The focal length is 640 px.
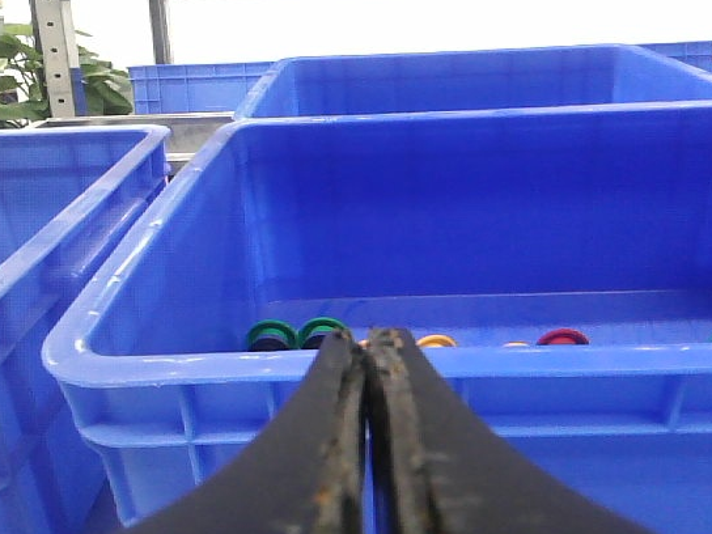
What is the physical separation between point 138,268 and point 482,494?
0.248 metres

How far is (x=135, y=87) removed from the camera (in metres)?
1.491

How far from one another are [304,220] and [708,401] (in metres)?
0.355

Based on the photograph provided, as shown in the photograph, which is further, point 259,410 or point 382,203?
point 382,203

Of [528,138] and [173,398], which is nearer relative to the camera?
[173,398]

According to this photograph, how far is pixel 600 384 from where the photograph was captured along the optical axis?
21.2 cm

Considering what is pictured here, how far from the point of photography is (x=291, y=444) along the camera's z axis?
0.256ft

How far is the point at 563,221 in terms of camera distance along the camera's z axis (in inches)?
20.37

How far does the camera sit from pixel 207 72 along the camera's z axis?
1.467 m

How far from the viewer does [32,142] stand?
0.499 metres

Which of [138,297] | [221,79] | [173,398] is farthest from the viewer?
[221,79]

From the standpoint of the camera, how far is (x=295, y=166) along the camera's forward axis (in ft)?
1.644

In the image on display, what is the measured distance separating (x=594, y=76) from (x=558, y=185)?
1.151ft

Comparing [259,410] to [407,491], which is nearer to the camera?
[407,491]

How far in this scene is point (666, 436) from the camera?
8.83 inches

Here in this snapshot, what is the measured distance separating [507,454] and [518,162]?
0.446 meters

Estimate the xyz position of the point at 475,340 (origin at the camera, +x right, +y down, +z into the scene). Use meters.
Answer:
(0.092, 0.056, 0.496)

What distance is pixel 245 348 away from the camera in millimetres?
465

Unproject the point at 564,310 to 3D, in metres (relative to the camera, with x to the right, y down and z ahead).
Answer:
(0.170, 0.036, 0.527)

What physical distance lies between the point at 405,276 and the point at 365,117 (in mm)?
139

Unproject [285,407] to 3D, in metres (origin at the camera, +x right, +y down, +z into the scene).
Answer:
(-0.010, 0.019, 0.089)

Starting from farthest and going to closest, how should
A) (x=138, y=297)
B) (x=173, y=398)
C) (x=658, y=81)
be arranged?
(x=658, y=81)
(x=138, y=297)
(x=173, y=398)

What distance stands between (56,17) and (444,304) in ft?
3.637
